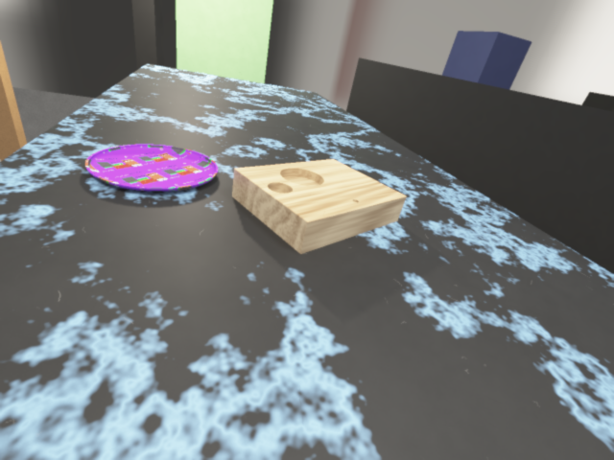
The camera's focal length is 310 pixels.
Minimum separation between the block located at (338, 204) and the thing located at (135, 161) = 3 centimetres
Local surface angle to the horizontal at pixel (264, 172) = 0 deg
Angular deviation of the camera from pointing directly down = 60 deg
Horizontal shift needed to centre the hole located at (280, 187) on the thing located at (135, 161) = 17 centimetres
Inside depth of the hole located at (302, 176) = 1 centimetre
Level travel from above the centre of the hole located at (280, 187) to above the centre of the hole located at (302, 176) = 5 centimetres
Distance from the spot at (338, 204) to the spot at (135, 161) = 27 centimetres
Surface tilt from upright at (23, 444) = 90 deg
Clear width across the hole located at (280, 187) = 3 centimetres
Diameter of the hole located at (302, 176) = 5 centimetres
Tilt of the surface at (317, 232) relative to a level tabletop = 90 deg
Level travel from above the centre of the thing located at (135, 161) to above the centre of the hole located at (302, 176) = 18 centimetres
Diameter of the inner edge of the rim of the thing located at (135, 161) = 14 centimetres
